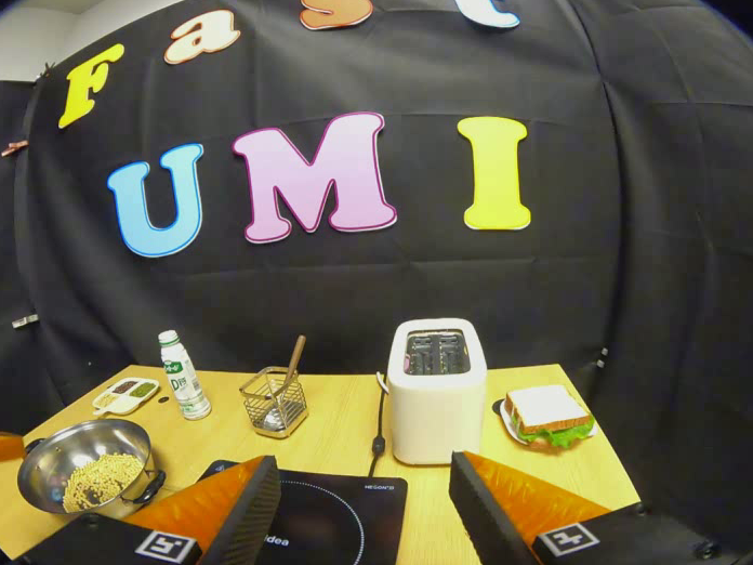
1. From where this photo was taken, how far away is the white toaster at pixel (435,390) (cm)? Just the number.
36.8
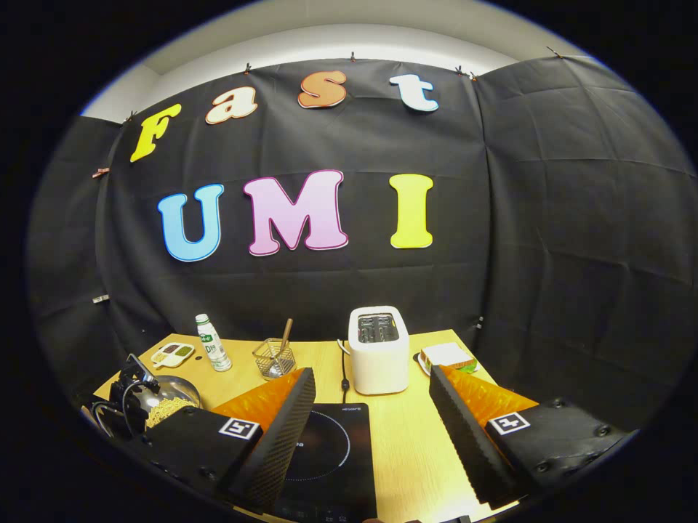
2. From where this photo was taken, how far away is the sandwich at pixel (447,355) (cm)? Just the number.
49.2
